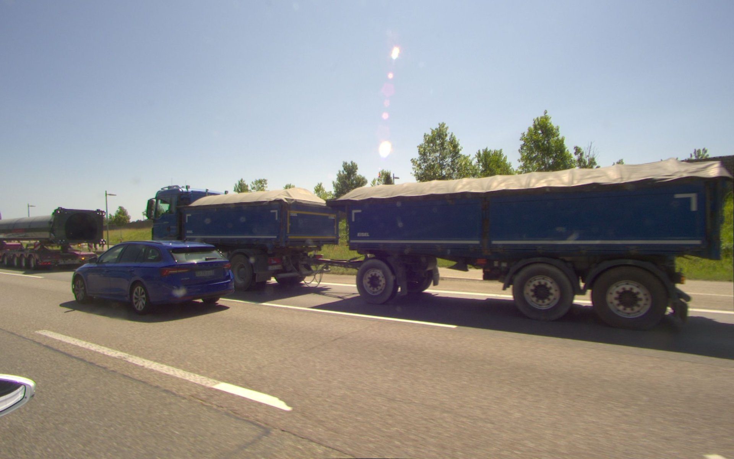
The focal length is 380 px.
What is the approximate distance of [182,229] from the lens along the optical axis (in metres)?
12.8

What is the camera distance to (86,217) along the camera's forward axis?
20.5 metres

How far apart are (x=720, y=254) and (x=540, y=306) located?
2.63 metres

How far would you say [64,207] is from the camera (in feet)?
62.1

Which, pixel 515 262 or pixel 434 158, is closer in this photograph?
pixel 515 262

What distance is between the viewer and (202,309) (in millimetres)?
7969

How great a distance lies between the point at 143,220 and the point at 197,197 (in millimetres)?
77215

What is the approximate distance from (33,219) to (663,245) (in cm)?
2889

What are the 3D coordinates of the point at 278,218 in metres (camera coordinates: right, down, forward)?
(-2.43, -0.47, 10.20)

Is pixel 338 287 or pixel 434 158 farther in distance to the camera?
pixel 434 158

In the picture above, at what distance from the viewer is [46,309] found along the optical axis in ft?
26.7

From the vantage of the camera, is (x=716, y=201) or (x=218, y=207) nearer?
(x=716, y=201)

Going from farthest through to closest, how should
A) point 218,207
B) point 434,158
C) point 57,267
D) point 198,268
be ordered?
point 434,158, point 57,267, point 218,207, point 198,268

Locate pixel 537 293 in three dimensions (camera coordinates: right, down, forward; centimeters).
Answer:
(314, 101, 692)

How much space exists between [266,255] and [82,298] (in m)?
4.50

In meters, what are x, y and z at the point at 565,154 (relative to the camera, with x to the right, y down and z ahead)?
(17.73, -7.09, 33.68)

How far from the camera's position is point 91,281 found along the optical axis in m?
8.60

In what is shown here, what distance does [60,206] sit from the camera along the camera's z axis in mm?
18764

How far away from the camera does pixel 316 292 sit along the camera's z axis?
424 inches

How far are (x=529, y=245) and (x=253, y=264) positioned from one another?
289 inches

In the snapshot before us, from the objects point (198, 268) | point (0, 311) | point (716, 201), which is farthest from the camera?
point (0, 311)

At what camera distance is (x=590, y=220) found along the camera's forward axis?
6.37 metres

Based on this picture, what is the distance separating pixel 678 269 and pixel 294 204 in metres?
8.32
